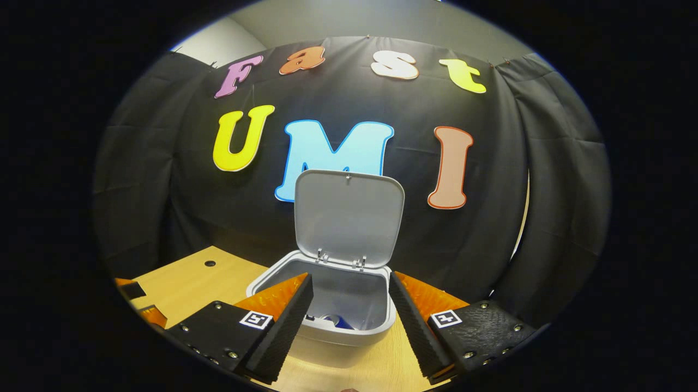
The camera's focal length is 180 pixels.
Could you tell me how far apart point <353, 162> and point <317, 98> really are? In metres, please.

Roughly 0.298 metres.

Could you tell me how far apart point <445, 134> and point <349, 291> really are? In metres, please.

Roughly 0.567 metres.

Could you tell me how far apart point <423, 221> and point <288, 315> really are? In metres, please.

Roughly 0.512 metres.

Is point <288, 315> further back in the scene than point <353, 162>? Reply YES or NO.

NO

